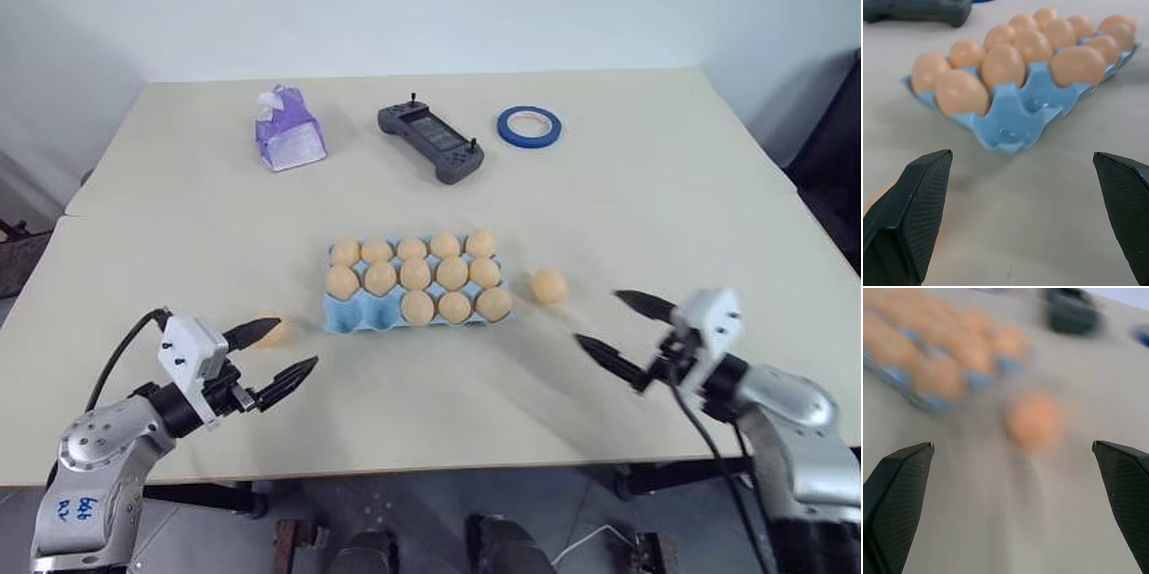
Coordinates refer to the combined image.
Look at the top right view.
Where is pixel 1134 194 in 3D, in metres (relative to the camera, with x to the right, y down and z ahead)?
(0.040, 0.016, 0.073)

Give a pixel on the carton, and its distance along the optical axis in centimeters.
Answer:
(1016,122), 18.3 centimeters

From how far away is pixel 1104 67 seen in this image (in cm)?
20.1

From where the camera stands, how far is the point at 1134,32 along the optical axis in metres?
0.253

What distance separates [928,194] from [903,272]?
0.022 meters

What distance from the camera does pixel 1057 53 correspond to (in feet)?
0.686

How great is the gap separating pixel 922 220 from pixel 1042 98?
0.166 m

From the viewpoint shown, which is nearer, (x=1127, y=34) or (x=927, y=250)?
(x=927, y=250)

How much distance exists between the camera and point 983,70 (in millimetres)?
202

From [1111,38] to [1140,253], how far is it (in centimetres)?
21.7

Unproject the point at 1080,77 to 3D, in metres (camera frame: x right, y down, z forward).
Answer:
(0.062, -0.056, 0.198)

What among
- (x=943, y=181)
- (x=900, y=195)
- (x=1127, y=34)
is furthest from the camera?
(x=1127, y=34)

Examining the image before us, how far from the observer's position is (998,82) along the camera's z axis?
195 millimetres

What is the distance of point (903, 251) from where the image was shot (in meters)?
0.059

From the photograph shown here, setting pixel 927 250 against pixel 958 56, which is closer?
pixel 927 250

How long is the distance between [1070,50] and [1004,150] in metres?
0.110

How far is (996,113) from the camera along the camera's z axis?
7.10 inches

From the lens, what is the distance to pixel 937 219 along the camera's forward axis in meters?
0.082
